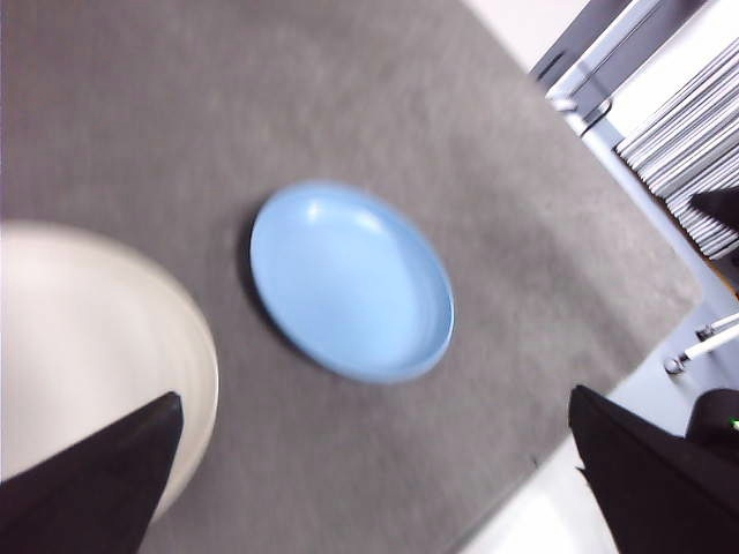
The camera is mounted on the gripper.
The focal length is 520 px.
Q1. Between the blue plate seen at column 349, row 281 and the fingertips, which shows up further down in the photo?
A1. the fingertips

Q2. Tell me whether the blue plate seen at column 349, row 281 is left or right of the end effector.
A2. left

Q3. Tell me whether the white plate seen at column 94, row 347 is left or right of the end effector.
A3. left

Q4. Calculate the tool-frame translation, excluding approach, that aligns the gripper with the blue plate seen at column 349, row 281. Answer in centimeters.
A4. left: 2.8 centimeters and down: 10.0 centimeters

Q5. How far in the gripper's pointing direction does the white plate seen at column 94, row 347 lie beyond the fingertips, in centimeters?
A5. approx. 19.4 centimeters

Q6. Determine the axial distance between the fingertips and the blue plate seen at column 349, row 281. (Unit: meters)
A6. approx. 0.343 meters

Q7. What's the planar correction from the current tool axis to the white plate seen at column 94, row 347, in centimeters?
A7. left: 18.2 centimeters and down: 8.8 centimeters

